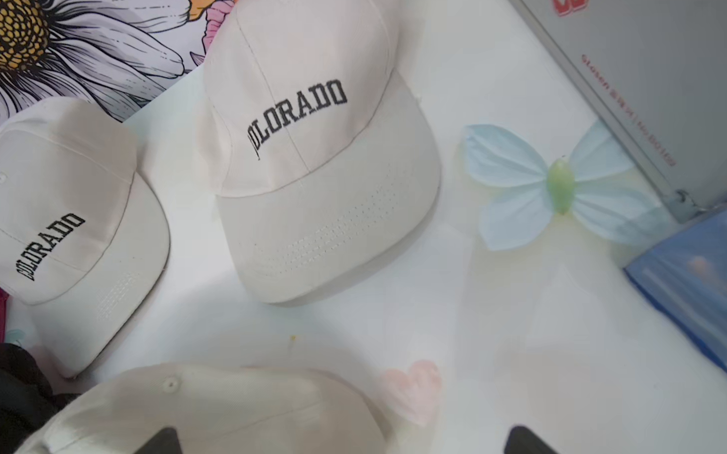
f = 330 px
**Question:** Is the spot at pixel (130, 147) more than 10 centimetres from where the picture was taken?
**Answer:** yes

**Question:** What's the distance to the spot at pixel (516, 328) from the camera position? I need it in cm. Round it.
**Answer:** 18 centimetres.

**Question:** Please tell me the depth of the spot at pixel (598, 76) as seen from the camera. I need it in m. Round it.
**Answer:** Maybe 0.19 metres.

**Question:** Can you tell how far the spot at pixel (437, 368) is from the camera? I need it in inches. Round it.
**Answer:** That's 7 inches.

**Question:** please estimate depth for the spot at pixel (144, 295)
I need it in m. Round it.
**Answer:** Somewhere near 0.28 metres.

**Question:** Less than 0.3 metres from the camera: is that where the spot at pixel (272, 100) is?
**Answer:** yes

